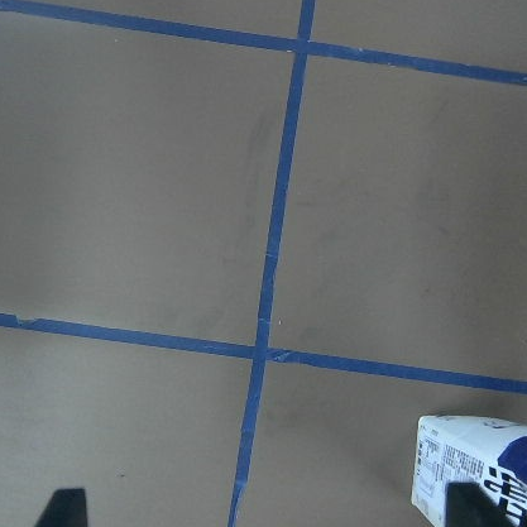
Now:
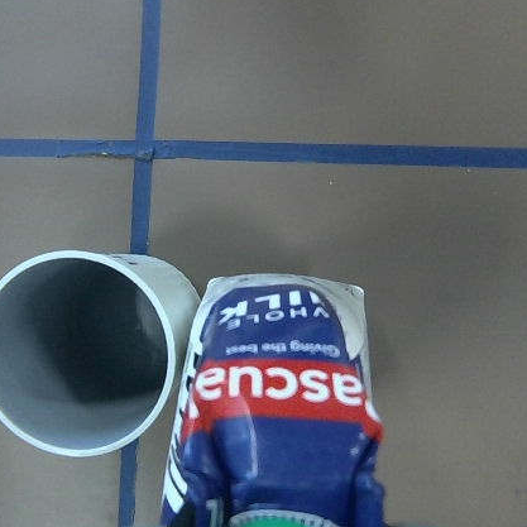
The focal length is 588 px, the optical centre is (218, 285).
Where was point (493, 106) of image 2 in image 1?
[223, 2]
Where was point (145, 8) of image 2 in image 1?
out of view
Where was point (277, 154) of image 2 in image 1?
[80, 17]
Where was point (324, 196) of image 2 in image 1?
[110, 49]
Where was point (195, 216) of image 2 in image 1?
[18, 54]
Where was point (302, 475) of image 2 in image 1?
moved
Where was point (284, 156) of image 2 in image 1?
[85, 18]
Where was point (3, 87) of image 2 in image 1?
out of view
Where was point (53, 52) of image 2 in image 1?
out of view
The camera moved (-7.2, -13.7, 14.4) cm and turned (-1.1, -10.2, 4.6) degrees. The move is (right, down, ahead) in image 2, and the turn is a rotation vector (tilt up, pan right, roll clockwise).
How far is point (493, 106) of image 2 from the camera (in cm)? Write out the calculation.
Same point in image 1: (223, 2)
Lens distortion: small
Corrected for the turn = (223, 2) rotated by (1.1, 10.2, -4.6) degrees = (305, -20)
Shift in x = 305 - 493 = -188 px
Pixels from centre = 305 - 218 = 87 px
Depth = (focal length * move right - pixels from centre * move ahead) / shift = (588 * (-7.2) - 87 * 14.4) / (-188) = (-4233.6 - 1252.8) / (-188) = -5486.4 / (-188) = 29.2 cm
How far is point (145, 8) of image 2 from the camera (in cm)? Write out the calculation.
Same point in image 1: out of view, so can't triangulate
Depth ≈ 31.4 cm
